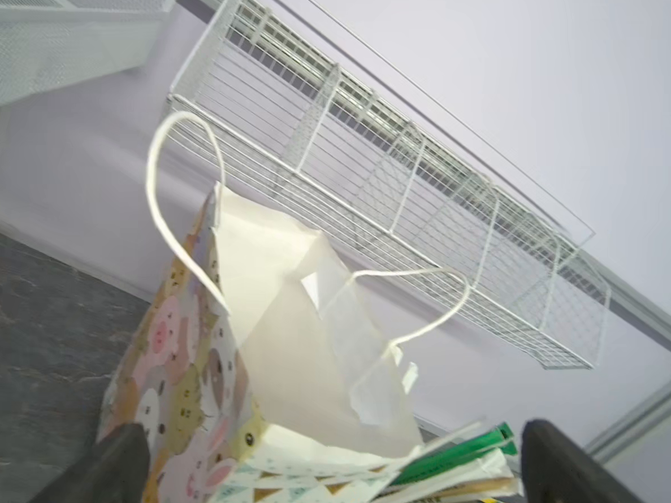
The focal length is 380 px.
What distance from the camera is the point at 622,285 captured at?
63.1cm

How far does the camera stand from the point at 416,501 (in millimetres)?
411

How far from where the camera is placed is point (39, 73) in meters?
0.219

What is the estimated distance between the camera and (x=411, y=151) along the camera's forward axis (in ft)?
1.608

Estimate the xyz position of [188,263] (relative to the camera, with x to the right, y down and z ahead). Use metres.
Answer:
(-0.070, 0.005, 0.181)

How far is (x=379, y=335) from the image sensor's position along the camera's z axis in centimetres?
29.9

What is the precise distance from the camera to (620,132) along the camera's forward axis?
51.4cm

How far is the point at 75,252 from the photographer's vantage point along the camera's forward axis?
1.729 ft

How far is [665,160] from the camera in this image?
0.541 metres

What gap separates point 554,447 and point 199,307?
227mm

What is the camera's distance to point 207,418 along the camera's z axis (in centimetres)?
21.2

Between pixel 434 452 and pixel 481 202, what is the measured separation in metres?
0.299

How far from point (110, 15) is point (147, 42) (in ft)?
0.372

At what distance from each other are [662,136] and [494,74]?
0.263 meters

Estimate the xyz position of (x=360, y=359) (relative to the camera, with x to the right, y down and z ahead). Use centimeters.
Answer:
(2.0, 7.8, 30.4)

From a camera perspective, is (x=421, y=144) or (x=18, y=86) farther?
(x=421, y=144)

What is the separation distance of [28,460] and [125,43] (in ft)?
1.145

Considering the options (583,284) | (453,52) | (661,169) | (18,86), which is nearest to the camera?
(18,86)

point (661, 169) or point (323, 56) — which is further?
point (661, 169)

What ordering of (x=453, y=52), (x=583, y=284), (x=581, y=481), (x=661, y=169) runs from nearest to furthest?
(x=581, y=481) < (x=453, y=52) < (x=661, y=169) < (x=583, y=284)

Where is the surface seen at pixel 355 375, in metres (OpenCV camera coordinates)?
(0.016, 0.089, 0.303)

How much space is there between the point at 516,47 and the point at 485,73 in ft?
0.139

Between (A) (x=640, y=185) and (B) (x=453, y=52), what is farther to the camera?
(A) (x=640, y=185)
